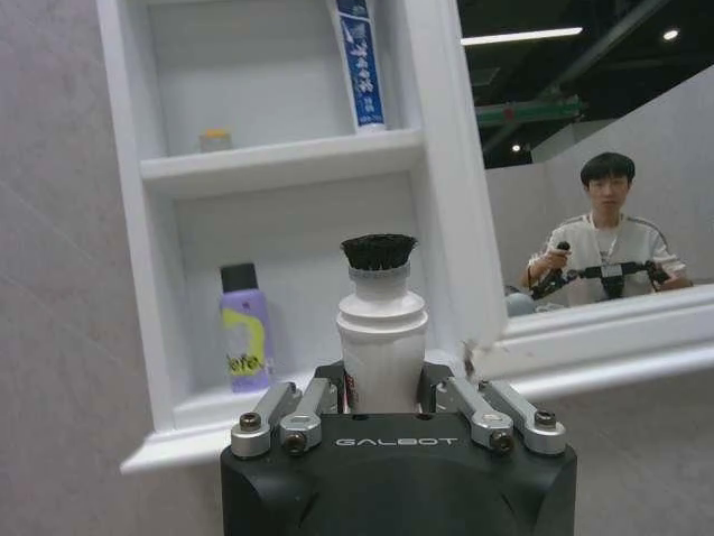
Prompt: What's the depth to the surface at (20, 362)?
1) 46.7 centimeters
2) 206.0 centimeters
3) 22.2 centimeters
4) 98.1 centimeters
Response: 1) 46.7 centimeters

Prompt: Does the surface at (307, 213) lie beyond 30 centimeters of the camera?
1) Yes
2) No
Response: 1) Yes

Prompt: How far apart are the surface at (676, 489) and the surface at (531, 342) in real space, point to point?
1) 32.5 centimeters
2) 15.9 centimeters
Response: 1) 32.5 centimeters

